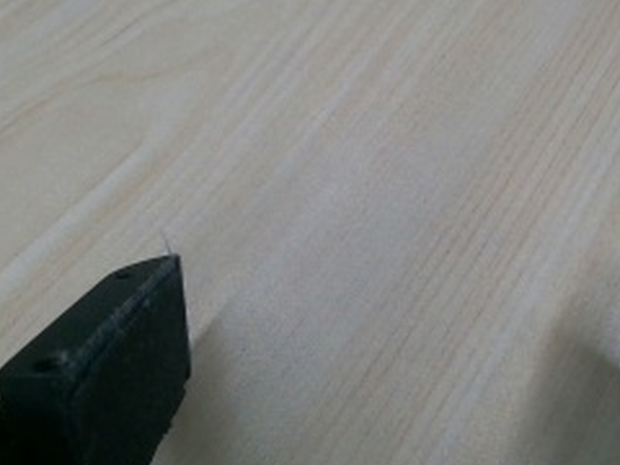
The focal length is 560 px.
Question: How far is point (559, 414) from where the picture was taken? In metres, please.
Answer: 0.094 metres

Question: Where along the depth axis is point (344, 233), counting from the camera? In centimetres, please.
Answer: 11.6 centimetres

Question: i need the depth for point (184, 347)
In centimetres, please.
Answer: 8.8 centimetres

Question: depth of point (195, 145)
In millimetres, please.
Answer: 130 millimetres

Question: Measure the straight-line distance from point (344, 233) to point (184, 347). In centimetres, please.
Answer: 4.2 centimetres

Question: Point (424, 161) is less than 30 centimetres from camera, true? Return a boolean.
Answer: true

